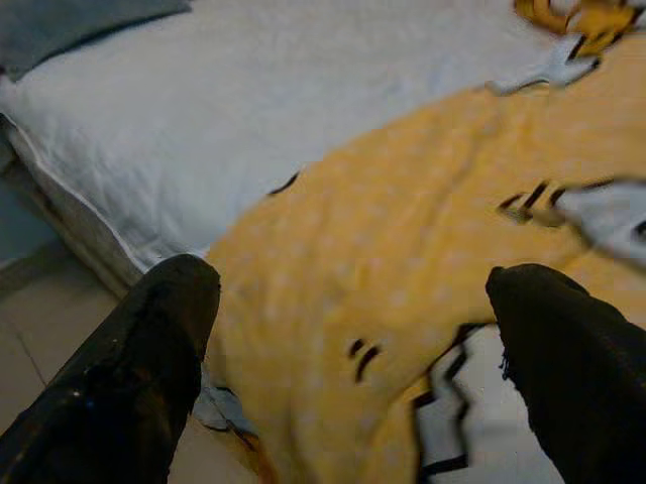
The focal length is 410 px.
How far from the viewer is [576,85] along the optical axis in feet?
1.093

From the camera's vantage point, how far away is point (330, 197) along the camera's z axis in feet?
1.031

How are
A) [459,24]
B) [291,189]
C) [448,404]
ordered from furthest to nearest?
[459,24]
[291,189]
[448,404]

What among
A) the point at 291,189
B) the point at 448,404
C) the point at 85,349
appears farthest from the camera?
the point at 291,189

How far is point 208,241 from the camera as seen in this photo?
0.364m

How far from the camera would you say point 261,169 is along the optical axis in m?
0.394

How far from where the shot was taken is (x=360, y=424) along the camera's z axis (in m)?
0.227

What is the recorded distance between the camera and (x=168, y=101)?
0.551m

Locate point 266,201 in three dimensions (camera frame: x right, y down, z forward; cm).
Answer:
(-4.7, -3.2, 33.9)

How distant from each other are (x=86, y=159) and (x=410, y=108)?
411mm

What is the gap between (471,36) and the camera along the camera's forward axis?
0.562 m

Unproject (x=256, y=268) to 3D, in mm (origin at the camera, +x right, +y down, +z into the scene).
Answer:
(-49, 21, 303)

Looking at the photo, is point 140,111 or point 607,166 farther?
point 140,111

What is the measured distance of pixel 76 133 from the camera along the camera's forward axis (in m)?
0.564

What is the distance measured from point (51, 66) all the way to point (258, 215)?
2.342 feet

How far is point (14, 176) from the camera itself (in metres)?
0.924

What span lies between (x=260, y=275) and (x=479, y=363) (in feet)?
0.523

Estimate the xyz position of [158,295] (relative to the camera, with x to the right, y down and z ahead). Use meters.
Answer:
(-0.031, 0.011, 0.076)

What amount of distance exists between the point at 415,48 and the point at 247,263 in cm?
41.9

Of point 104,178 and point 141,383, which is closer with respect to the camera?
point 141,383

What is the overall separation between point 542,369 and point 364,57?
1.822ft

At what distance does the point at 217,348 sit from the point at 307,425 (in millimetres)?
98
